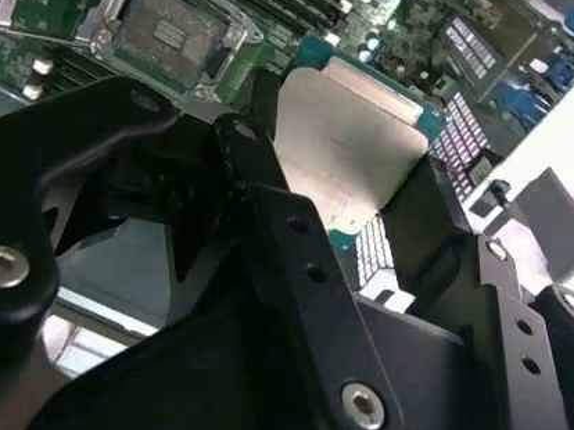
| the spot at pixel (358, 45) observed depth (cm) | 35 |
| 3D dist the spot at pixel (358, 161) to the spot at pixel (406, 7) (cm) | 23 |
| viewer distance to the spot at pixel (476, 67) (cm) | 27 |
